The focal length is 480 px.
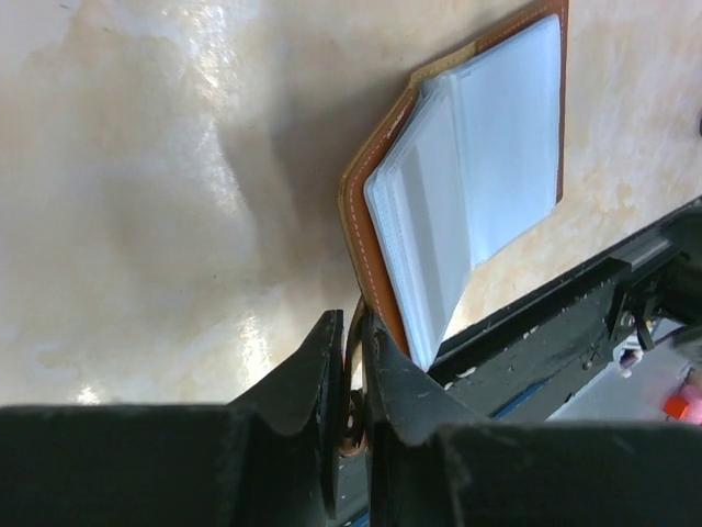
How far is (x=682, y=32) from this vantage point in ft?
0.938

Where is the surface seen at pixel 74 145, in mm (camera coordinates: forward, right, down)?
(112, -66, -28)

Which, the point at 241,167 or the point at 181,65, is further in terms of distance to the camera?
the point at 241,167

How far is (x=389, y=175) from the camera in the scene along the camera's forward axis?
13.9cm

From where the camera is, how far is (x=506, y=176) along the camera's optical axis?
208 millimetres

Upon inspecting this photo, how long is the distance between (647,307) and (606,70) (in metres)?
0.273

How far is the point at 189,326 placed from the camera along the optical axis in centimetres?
15.2

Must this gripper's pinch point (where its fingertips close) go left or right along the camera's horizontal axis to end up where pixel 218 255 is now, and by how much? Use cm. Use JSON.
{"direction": "left", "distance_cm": 4.1}

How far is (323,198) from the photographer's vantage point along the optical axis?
0.165 m

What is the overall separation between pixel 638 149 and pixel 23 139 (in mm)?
341

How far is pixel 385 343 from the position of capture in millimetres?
111

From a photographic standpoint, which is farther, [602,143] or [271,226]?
[602,143]

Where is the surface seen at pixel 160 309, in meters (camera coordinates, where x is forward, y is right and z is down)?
(0.143, -0.058, 0.014)

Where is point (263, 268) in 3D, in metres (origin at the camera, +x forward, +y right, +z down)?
(0.161, -0.030, 0.002)

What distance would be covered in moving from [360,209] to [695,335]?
93 millimetres

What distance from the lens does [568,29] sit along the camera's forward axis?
0.700 feet

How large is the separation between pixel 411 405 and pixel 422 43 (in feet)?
0.437

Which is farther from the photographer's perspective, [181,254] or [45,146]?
[181,254]

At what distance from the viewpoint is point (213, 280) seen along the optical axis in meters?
0.150

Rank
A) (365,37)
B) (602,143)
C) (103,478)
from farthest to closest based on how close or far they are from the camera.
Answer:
(602,143) → (365,37) → (103,478)

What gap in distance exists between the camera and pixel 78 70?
0.106 m

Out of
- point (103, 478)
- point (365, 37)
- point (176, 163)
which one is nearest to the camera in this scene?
point (103, 478)

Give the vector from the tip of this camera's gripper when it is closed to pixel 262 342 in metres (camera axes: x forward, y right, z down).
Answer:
(0.025, -0.032, 0.009)

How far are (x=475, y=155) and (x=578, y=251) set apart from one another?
17.0 cm

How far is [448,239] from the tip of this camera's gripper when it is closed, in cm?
6.0

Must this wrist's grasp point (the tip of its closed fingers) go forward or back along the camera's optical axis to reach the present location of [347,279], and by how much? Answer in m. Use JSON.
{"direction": "forward", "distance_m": 0.040}

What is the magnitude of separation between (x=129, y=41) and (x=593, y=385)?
1.558ft
